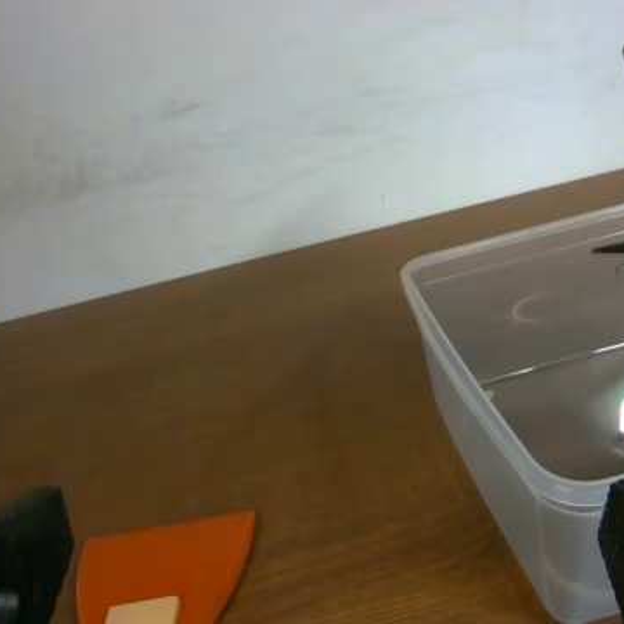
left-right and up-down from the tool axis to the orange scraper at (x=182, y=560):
left by 81 mm, then down by 171 mm
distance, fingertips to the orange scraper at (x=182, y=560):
232 mm
